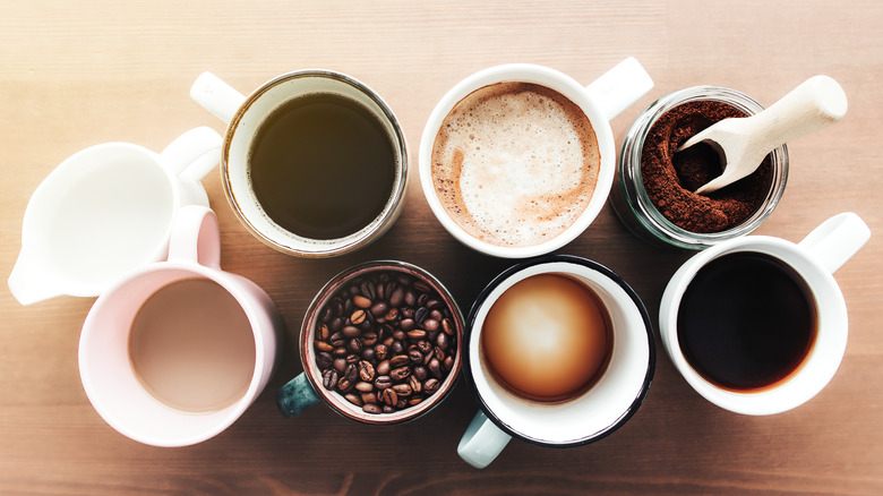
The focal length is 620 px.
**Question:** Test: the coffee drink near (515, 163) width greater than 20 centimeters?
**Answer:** no

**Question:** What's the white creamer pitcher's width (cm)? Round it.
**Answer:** The real width of the white creamer pitcher is roughly 7 centimeters.

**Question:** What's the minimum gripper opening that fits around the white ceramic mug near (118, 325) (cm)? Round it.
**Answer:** The white ceramic mug near (118, 325) is approximately 9 centimeters in width.

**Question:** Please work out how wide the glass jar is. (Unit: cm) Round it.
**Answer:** Edge to edge, the glass jar spans 7 centimeters.

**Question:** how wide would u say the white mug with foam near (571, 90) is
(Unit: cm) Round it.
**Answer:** The span of the white mug with foam near (571, 90) from edge to edge is 8 centimeters.

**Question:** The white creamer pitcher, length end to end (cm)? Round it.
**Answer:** From one end to the other, the white creamer pitcher is roughly 13 centimeters.

